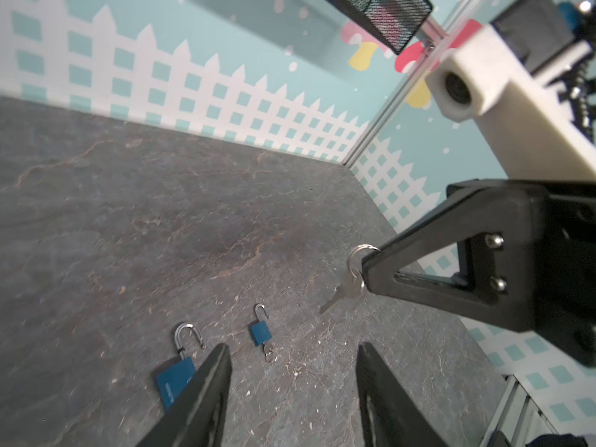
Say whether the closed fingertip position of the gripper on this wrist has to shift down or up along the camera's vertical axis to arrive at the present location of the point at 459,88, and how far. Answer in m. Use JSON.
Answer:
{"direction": "up", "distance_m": 0.113}

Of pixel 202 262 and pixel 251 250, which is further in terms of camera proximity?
pixel 251 250

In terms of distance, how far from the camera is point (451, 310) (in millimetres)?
137

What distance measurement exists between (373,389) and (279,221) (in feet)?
1.48

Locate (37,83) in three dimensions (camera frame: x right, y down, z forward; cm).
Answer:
(-43.9, -21.9, 40.2)

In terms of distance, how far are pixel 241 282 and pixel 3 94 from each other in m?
0.49

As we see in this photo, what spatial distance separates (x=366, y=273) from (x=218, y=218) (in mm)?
349

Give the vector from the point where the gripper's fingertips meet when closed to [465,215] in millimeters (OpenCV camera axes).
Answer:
(85, -52, 29)

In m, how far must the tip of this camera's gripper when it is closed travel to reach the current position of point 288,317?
0.31

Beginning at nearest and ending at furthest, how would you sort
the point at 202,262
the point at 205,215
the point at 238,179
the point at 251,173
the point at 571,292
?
the point at 571,292
the point at 202,262
the point at 205,215
the point at 238,179
the point at 251,173

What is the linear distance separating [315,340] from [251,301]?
115mm

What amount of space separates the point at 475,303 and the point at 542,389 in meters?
0.72

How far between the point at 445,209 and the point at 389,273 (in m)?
0.04

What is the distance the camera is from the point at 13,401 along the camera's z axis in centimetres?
20.5

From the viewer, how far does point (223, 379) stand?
3.54 inches

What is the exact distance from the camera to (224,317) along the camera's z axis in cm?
34.0

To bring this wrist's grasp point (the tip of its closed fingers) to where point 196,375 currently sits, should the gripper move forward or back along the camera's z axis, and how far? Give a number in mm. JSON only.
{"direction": "back", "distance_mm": 20}

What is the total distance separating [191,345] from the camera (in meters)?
0.30

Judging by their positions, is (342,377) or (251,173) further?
(251,173)

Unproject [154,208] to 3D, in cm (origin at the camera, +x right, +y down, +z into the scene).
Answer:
(-22.6, -2.3, 38.4)

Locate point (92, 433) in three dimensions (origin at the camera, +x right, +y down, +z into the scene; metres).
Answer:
(-0.179, 0.171, 0.218)

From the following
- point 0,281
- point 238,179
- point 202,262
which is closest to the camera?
point 0,281

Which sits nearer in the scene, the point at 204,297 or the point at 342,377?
the point at 204,297

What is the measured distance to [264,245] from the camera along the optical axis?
0.46 m

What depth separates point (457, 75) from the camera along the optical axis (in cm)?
11.9

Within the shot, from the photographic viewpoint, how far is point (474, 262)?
14.0 cm

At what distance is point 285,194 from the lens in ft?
1.96
